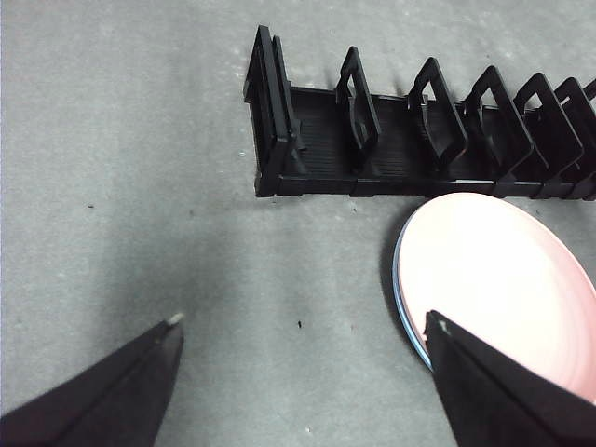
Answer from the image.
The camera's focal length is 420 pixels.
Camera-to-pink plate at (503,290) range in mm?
Close to 392 mm.

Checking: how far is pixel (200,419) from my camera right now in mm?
About 277 mm from the camera.

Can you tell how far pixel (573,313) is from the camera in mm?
Looks like 384 mm.

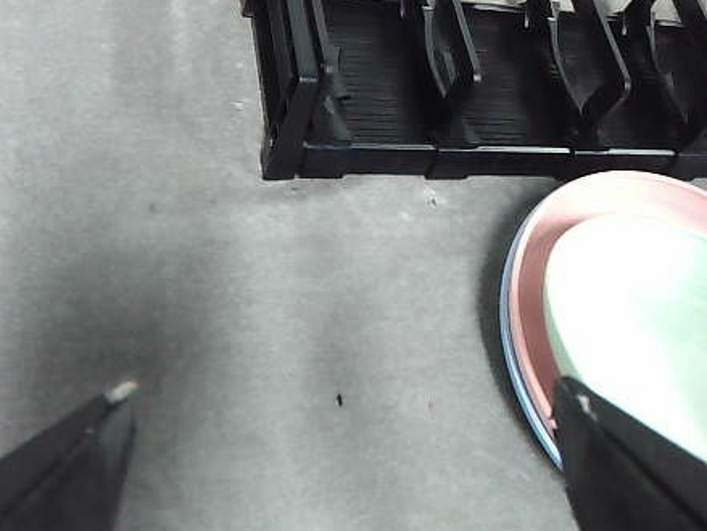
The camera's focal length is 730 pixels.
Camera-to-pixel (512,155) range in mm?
Close to 396 mm.

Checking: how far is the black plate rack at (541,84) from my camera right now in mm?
About 438 mm from the camera.

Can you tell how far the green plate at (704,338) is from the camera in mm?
Looks like 402 mm.

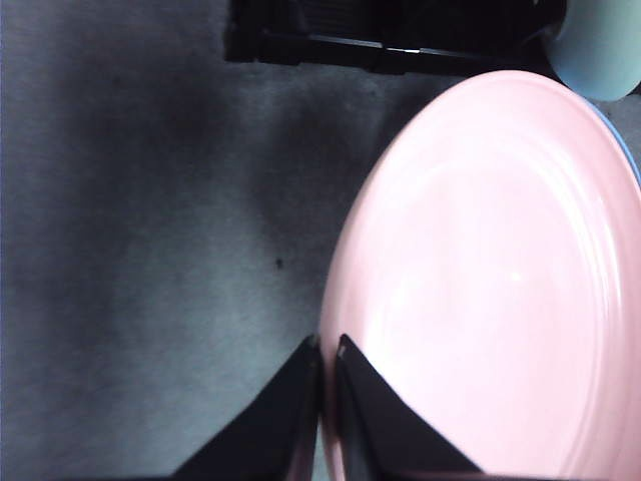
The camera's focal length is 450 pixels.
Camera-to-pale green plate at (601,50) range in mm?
Close to 228 mm.

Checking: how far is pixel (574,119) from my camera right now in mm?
About 197 mm from the camera.

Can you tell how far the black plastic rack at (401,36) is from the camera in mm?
Looks like 265 mm.

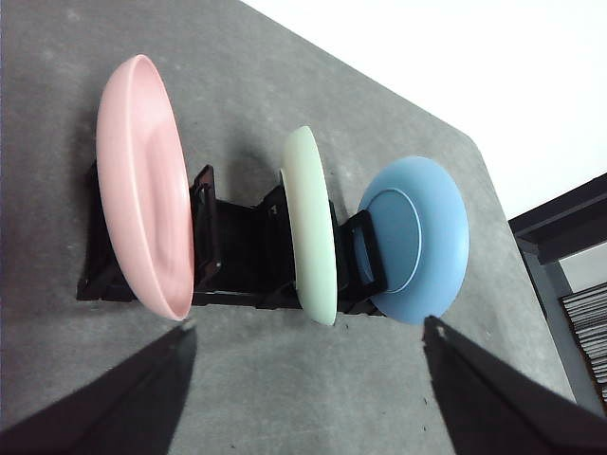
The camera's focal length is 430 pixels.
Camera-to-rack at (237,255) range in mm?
Close to 464 mm.

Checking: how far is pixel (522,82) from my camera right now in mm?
About 977 mm from the camera.

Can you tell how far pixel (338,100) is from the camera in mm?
Looks like 773 mm.

